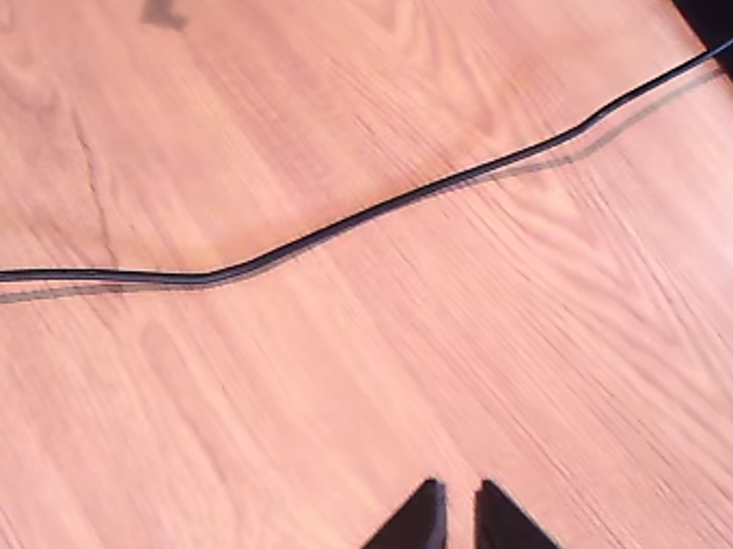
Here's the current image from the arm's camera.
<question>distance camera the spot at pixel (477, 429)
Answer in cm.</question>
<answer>approximately 38.6 cm</answer>
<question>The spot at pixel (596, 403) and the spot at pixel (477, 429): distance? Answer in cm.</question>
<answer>approximately 5.4 cm</answer>
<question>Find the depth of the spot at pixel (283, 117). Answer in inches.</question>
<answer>approximately 17.6 in</answer>
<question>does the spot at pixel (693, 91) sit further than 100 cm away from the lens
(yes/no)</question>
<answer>no</answer>
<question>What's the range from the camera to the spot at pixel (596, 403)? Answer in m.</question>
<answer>approximately 0.402 m</answer>
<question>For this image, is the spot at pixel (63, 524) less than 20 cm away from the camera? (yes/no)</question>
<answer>no</answer>
